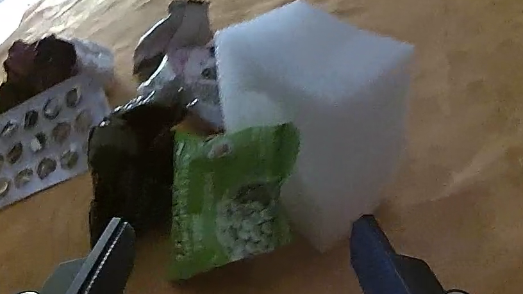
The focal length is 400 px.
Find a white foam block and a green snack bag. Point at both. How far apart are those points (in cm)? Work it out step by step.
White foam block: at (323, 122), depth ≈ 11.4 cm
Green snack bag: at (230, 198), depth ≈ 14.1 cm
Difference across the image ≈ 3.9 cm
Depth difference = 14.1 − 11.4 = 2.7 cm
Total distance = √(difference across the image² + depth difference²) = √(3.9² + 2.7²) = 4.7 cm
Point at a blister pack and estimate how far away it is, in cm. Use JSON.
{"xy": [34, 141], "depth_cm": 20.6}
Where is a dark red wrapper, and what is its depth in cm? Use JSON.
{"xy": [38, 63], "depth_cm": 22.4}
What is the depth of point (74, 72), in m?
0.226
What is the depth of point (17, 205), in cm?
19.3
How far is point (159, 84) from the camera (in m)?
0.209
